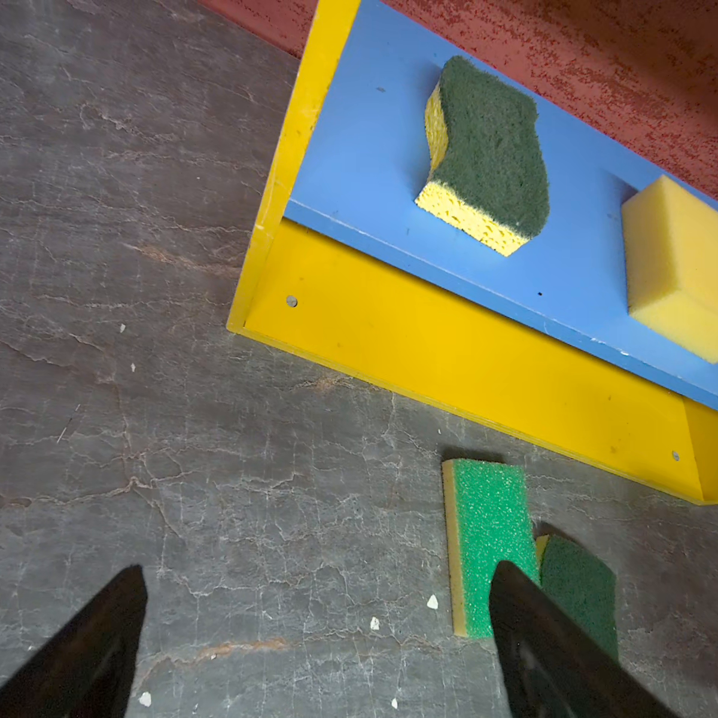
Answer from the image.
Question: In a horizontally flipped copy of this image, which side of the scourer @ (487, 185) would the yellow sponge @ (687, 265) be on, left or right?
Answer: Left.

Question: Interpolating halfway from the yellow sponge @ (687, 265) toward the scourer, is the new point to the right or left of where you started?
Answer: Left.

